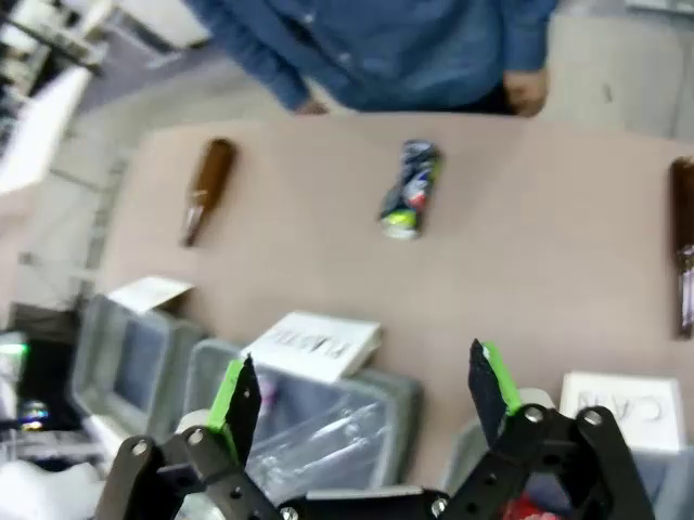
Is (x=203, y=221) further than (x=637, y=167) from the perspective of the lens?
Yes

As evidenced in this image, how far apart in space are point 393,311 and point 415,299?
3.2 centimetres

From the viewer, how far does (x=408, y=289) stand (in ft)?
1.566

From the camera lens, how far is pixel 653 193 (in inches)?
14.13

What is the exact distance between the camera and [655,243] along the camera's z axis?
35.1 cm

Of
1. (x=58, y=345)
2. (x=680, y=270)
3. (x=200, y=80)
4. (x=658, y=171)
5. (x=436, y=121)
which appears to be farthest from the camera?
(x=200, y=80)

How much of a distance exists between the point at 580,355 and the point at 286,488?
404mm

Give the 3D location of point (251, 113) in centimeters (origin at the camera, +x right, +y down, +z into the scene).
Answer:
(-54.1, -86.6, 207.0)

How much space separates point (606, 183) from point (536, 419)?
411 millimetres

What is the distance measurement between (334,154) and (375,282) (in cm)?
20.6

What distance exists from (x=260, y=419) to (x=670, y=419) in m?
0.501

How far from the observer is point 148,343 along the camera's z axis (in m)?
0.666

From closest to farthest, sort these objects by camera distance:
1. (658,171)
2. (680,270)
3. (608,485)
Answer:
(608,485)
(680,270)
(658,171)

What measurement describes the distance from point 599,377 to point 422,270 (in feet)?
0.792

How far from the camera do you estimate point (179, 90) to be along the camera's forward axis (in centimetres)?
252.4

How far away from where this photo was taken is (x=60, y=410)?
1.633 meters

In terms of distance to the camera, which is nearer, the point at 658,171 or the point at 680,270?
the point at 680,270

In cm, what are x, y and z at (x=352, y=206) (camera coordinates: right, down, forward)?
(0.8, -8.3, 53.7)

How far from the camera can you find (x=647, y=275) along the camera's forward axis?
350 mm

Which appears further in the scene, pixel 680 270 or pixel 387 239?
pixel 387 239

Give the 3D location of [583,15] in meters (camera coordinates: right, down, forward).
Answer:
(0.972, -1.033, 1.174)

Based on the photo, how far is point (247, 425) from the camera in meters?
0.124

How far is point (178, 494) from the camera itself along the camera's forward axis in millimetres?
95
